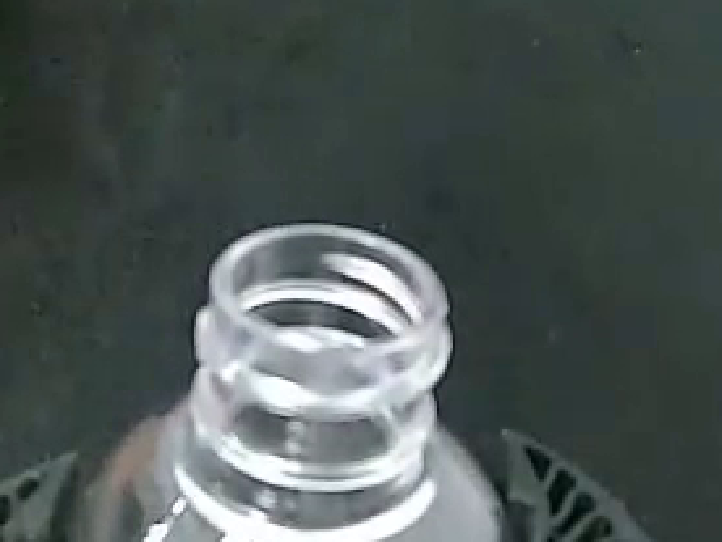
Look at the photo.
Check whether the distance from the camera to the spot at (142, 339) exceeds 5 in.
Yes.
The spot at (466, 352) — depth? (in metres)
About 0.244 m.
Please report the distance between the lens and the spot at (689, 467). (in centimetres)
About 24.9 cm.
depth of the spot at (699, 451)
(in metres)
About 0.251 m.
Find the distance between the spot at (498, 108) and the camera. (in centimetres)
About 26.5 cm.
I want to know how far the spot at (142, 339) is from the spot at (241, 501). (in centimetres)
About 12.1 cm.
